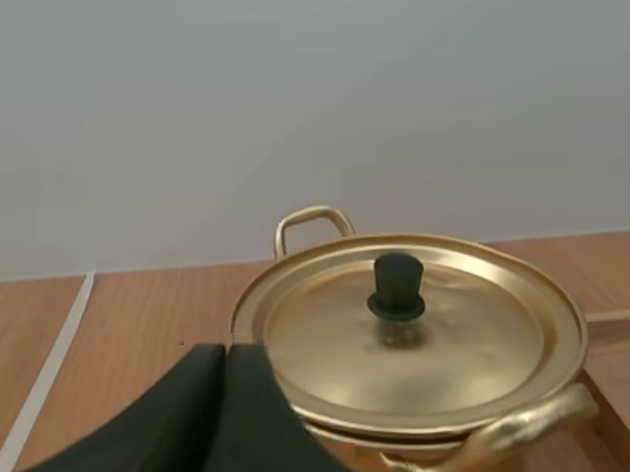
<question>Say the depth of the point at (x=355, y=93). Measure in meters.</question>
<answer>About 0.453m from the camera.</answer>
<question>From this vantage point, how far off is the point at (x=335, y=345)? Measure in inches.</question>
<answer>Maybe 11.0in.</answer>
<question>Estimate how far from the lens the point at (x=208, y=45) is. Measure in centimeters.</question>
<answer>It's 42.5cm away.</answer>
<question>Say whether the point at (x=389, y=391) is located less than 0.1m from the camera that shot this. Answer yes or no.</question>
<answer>no</answer>
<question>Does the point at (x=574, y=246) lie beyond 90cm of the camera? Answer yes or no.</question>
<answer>no</answer>
